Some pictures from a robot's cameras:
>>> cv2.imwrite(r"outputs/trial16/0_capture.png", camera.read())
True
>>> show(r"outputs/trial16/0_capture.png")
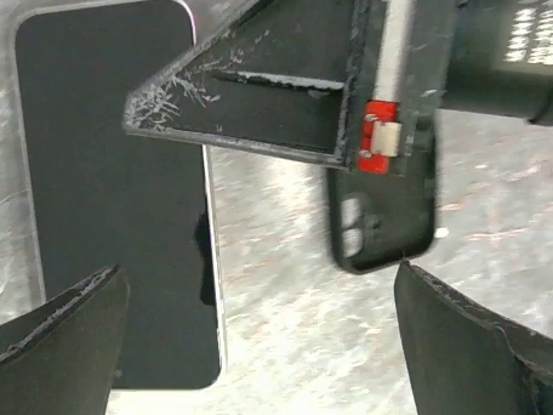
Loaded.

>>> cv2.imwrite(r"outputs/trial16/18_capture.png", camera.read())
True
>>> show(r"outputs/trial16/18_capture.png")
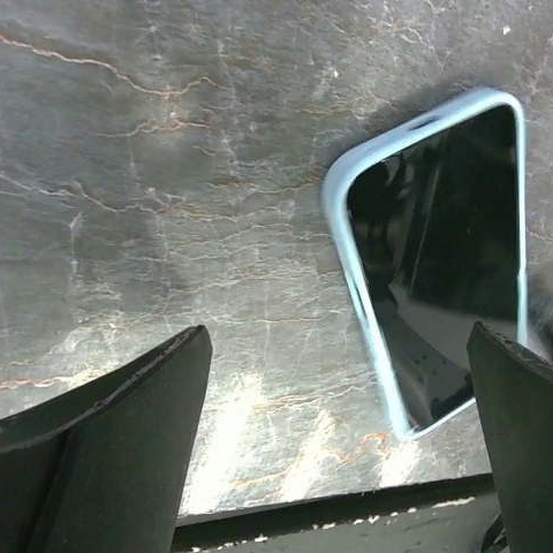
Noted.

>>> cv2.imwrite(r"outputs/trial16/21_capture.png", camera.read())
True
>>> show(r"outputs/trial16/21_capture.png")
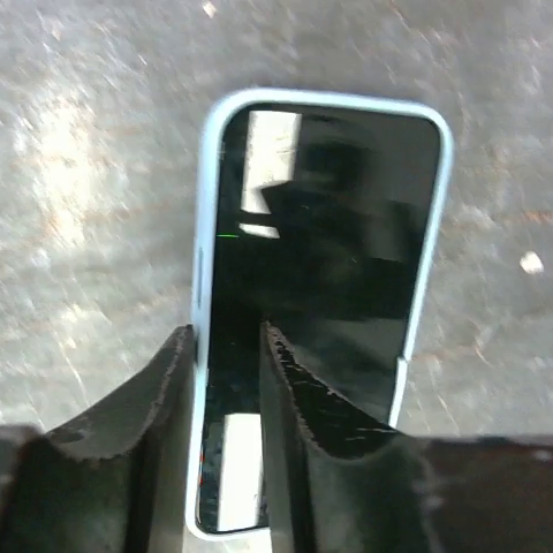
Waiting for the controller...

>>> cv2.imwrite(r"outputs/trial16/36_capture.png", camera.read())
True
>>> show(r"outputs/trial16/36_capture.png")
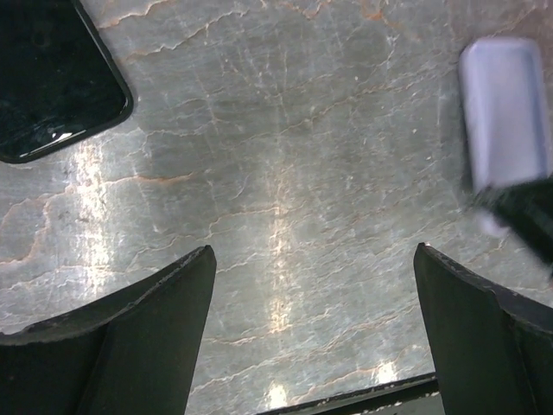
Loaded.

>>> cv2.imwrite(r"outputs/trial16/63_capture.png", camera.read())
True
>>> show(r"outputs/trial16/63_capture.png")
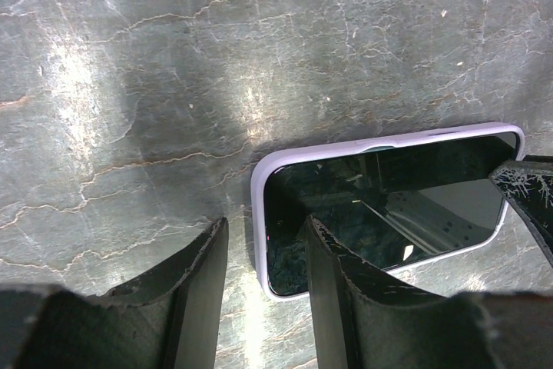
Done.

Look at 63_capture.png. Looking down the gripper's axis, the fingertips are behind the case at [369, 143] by 1.2 inches.
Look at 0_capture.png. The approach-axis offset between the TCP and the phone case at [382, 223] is 4.3 inches.
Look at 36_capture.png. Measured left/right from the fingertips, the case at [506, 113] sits 6.5 inches right.
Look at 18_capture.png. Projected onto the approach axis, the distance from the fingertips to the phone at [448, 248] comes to 2.0 inches.
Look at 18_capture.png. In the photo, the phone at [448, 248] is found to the right of the gripper.
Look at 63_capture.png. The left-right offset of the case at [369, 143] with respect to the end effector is 1.9 inches right.
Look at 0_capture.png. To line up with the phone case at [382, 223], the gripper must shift right.
